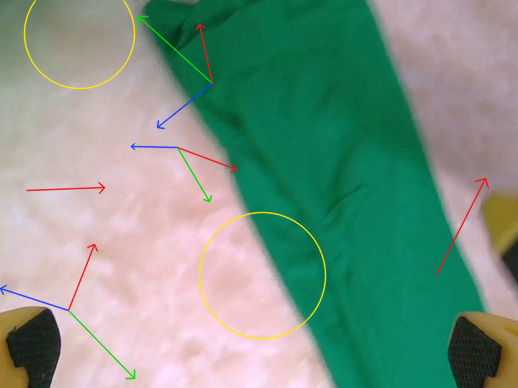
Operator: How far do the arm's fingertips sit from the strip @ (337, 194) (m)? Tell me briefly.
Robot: Distance from the claw tips to the strip @ (337, 194) is estimated at 0.231 meters.
